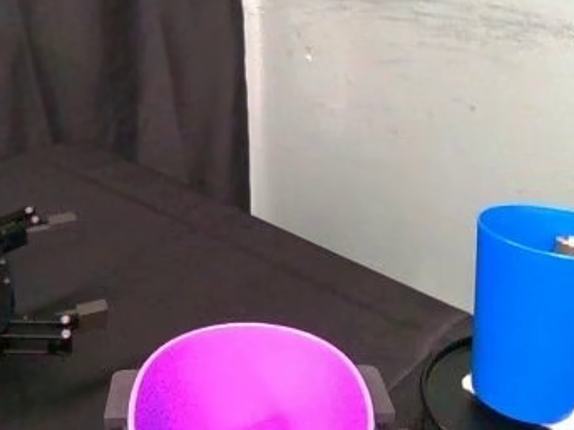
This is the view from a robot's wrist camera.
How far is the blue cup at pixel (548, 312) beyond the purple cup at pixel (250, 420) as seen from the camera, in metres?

about 0.110 meters

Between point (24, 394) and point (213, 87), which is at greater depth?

point (213, 87)

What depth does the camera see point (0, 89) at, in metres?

about 0.793 meters

